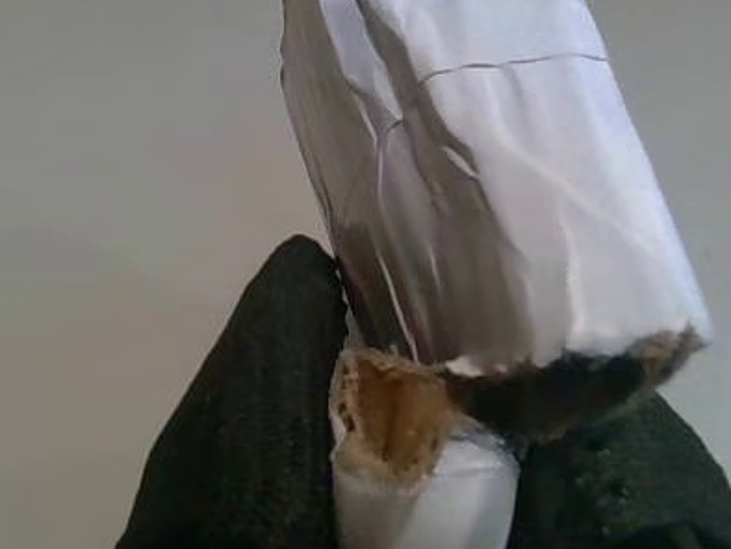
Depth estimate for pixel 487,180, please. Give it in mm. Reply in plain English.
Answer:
Pixel 487,180 lies at roughly 61 mm from the camera.
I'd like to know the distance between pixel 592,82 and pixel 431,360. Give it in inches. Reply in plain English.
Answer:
The real-world distance between pixel 592,82 and pixel 431,360 is approximately 1 in.
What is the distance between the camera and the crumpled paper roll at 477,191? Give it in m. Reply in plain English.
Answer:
Along the camera's viewing axis, the crumpled paper roll at 477,191 is 0.06 m out.
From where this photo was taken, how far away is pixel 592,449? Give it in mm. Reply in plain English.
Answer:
Measured from the camera, pixel 592,449 is 64 mm away.
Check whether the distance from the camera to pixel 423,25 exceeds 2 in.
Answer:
Yes.
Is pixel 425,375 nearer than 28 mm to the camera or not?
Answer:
No.
